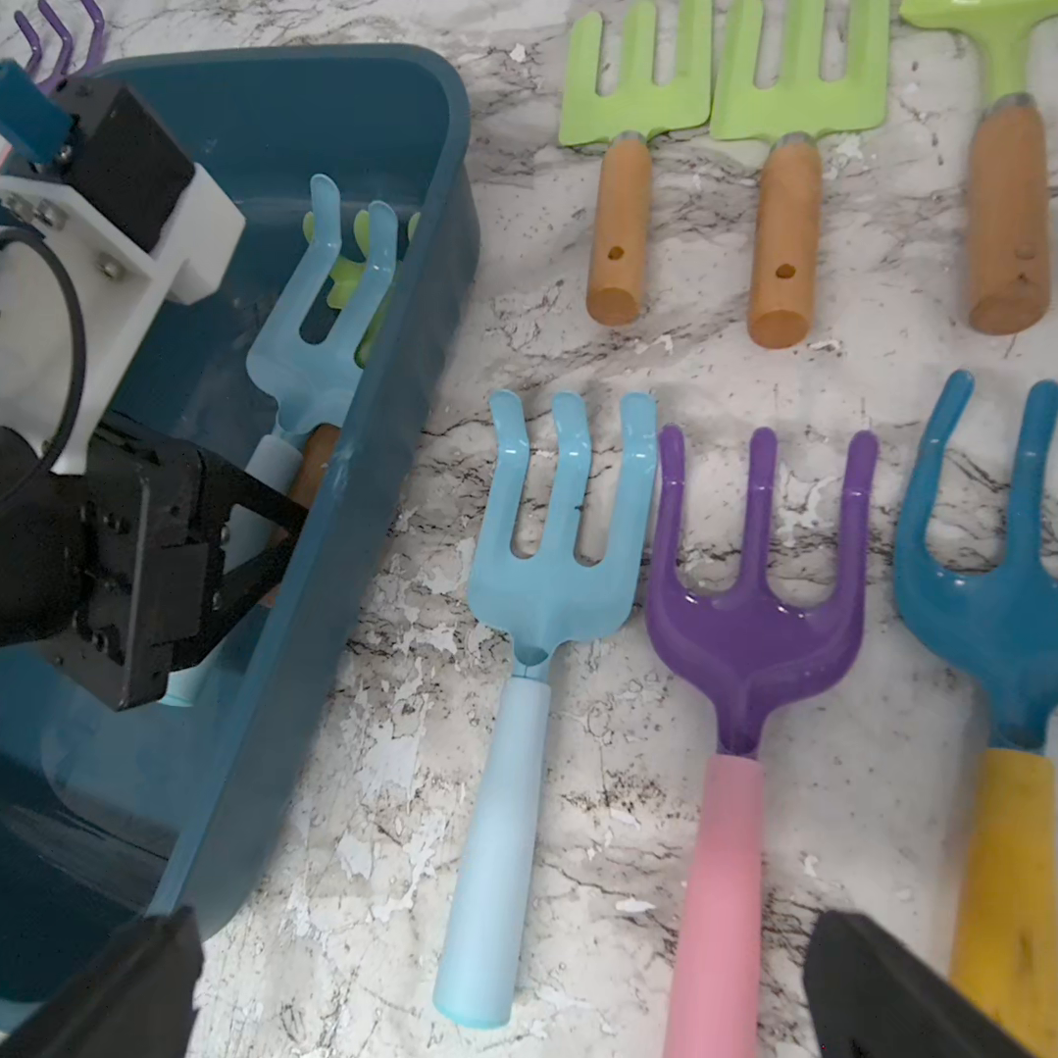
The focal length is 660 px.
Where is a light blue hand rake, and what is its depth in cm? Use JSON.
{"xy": [554, 602], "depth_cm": 24.7}
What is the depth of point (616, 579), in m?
0.244
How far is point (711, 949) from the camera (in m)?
0.191
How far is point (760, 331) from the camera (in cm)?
25.0
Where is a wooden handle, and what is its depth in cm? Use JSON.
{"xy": [1012, 287], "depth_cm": 22.1}
